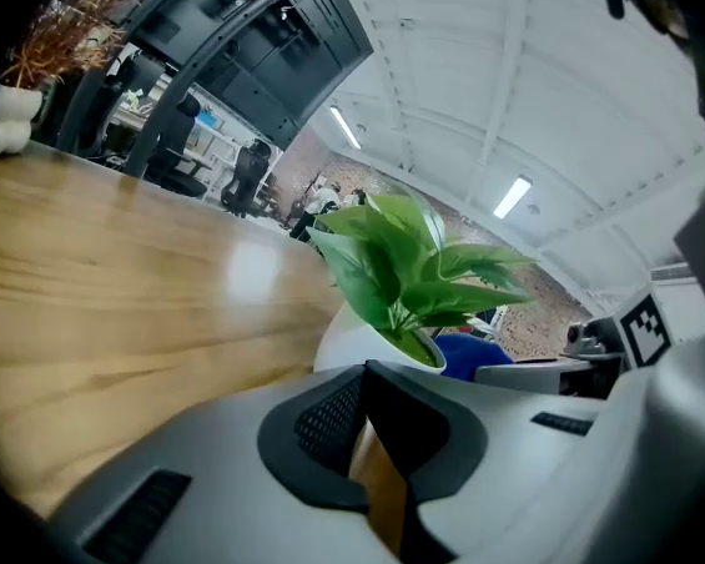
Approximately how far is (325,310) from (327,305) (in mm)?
24

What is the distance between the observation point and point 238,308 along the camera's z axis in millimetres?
179

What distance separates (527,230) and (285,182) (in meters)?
4.831

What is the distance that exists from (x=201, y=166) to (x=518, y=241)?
4.997 meters

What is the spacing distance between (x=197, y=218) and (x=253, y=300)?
21.2cm

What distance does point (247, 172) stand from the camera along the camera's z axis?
1.682 metres

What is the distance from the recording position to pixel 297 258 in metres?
0.444

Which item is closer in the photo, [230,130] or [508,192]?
[508,192]

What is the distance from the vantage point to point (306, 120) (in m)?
0.618

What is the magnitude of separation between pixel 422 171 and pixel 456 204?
0.962 metres

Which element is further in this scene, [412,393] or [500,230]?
[500,230]

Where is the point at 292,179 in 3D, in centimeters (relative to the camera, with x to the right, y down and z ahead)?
(-125.5, -211.3, 351.3)

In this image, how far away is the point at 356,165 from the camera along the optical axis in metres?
3.777

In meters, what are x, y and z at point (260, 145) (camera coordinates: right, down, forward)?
(-0.976, -1.404, 1.590)

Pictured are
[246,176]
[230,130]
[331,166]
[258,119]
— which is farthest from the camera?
[331,166]

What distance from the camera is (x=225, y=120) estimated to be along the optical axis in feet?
7.154

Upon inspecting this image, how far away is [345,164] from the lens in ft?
12.593

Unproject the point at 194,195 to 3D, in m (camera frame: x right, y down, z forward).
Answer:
(-1.444, -0.765, 1.337)

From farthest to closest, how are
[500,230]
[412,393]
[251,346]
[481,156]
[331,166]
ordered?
[331,166] > [500,230] > [481,156] > [251,346] > [412,393]

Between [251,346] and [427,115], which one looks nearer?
[251,346]

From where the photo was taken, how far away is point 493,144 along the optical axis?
1611 millimetres

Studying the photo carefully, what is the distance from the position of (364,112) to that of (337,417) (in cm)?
390.9

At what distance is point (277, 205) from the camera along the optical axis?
139.71 inches
